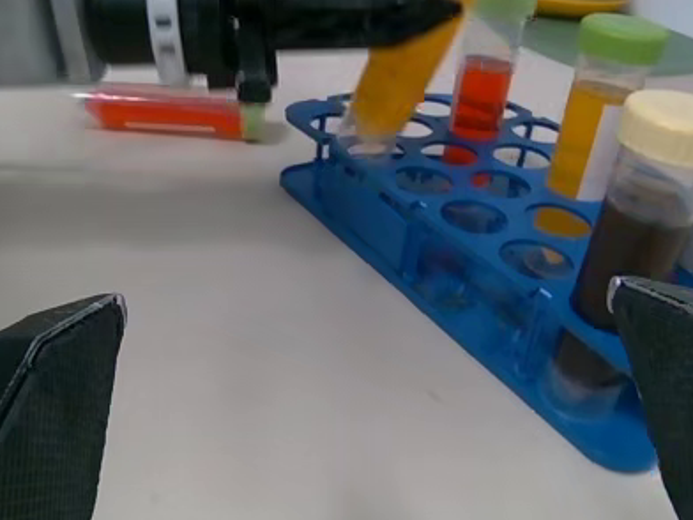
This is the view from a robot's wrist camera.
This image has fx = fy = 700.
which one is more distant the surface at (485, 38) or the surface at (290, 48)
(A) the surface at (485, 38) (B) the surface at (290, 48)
A

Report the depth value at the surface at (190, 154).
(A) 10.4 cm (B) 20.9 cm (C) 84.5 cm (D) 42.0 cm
D

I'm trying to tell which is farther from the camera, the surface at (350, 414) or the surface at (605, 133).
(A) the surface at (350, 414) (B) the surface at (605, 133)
B

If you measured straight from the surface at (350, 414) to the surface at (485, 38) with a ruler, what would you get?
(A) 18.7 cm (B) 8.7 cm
A

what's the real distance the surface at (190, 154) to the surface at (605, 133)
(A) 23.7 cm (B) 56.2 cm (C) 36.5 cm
A

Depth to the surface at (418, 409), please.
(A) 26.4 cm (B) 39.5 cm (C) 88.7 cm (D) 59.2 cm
A

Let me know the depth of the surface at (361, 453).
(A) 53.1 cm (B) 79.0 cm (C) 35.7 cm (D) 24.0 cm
D

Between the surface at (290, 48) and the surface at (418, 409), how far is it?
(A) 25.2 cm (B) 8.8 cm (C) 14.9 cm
C

